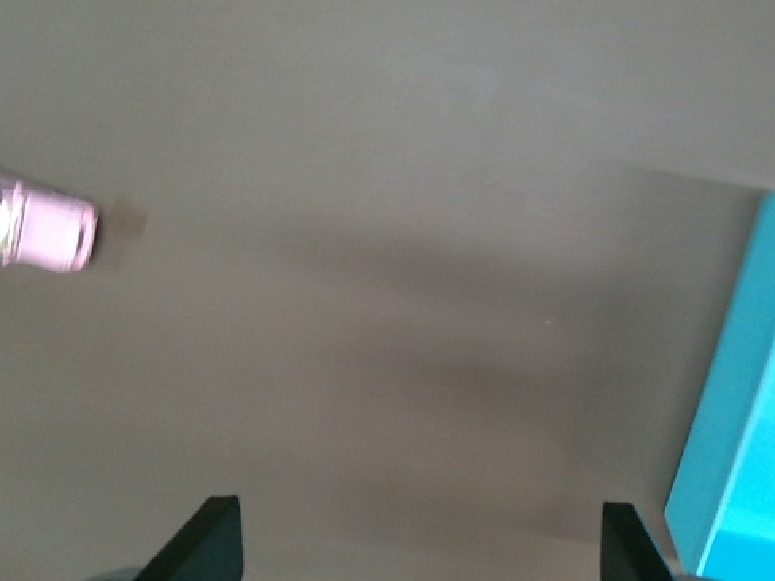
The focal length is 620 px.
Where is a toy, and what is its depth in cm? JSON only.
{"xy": [42, 232], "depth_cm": 46.5}
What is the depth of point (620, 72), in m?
0.466
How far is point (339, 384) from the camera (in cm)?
52.0
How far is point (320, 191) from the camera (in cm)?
48.6
